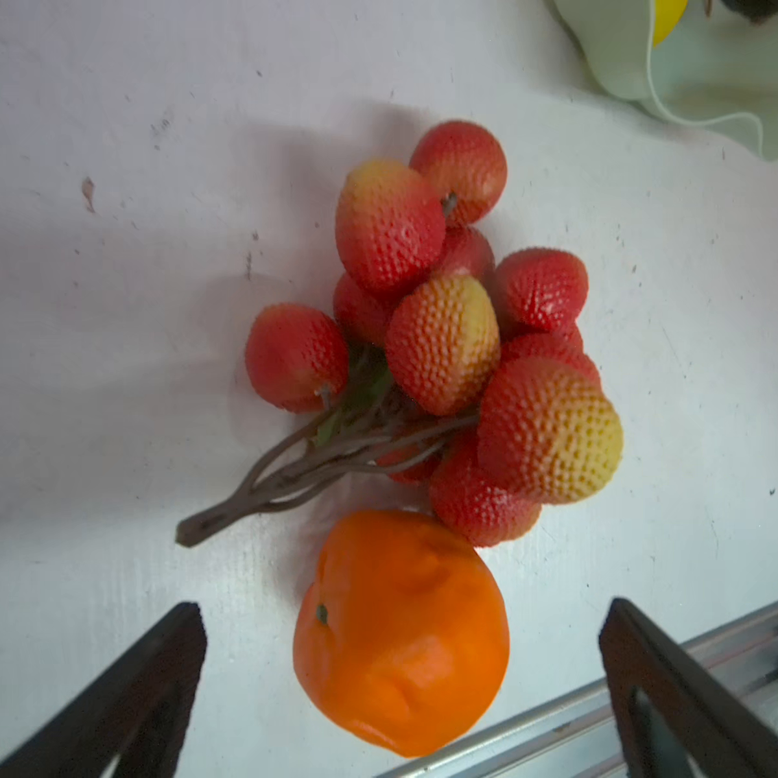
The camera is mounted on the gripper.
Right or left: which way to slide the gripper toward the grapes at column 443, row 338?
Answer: right
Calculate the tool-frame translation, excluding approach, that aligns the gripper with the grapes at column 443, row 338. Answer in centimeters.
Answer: right 1.5 cm, then up 4.3 cm
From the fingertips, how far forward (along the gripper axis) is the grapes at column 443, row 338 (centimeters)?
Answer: 5.5 cm
